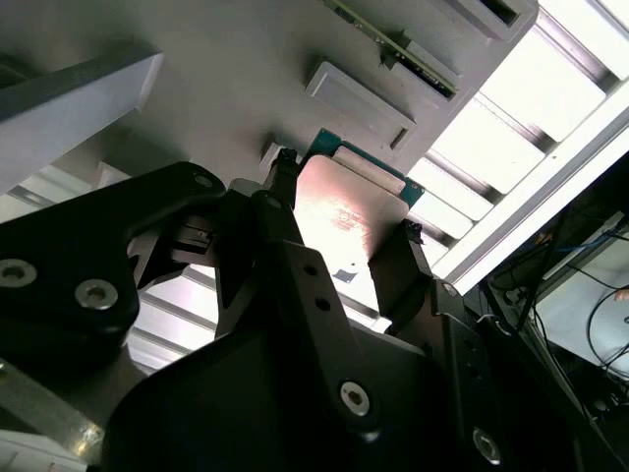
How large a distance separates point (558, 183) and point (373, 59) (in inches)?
5.34

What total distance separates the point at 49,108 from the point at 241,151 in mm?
108

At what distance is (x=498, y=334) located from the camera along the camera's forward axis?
10.4 cm

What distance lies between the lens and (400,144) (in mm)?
200

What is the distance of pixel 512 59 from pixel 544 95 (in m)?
0.03

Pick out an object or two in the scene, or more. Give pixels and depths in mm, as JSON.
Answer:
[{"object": "cpu", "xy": [349, 221], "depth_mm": 144}]

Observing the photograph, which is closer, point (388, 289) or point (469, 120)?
point (388, 289)

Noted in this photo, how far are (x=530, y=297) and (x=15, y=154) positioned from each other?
3.813 ft

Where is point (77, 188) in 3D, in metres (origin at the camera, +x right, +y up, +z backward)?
(-0.146, 0.028, -0.239)

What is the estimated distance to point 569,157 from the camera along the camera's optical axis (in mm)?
222

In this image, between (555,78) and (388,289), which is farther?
(555,78)

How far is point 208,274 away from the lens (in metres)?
0.28

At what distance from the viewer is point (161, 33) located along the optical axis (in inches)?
7.30

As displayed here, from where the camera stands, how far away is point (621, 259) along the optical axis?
1.12 m

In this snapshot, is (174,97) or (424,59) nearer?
(424,59)

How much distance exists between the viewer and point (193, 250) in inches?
4.09

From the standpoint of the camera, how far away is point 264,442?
5.9cm

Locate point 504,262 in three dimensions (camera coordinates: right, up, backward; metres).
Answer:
(0.611, -0.089, -1.236)
